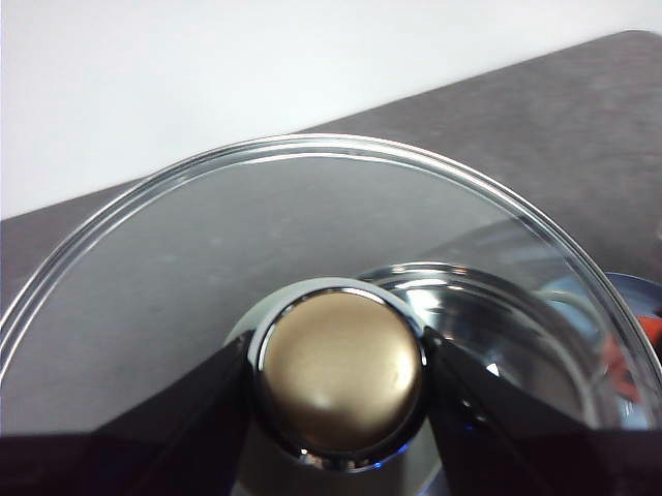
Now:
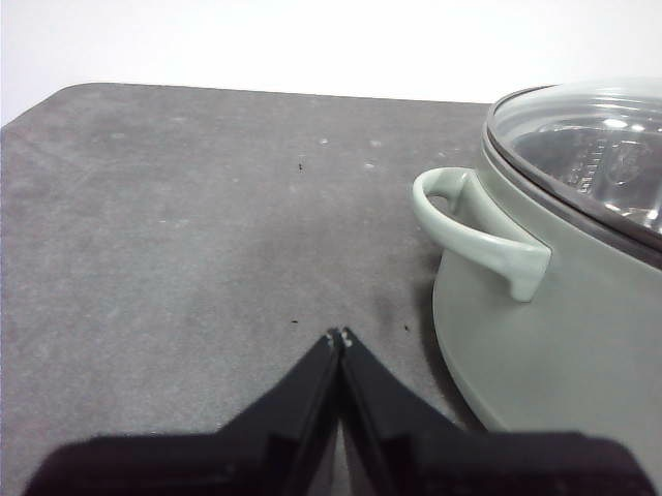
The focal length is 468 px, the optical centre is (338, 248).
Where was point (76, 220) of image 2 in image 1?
out of view
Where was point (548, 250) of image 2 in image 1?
out of view
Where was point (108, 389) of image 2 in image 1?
out of view
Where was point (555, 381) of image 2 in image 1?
out of view
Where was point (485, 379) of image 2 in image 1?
out of view
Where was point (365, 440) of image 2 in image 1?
on the gripper
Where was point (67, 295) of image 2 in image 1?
out of view
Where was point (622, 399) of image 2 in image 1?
out of view
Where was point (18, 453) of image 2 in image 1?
out of view
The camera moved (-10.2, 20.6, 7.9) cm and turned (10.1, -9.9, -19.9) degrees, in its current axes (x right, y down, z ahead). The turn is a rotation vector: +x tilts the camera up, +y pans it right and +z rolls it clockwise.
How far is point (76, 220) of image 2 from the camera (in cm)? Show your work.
Same point in image 1: out of view, so can't triangulate
Estimated depth ≈ 38.9 cm
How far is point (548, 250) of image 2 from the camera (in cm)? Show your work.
Same point in image 1: out of view, so can't triangulate
Estimated depth ≈ 17.3 cm
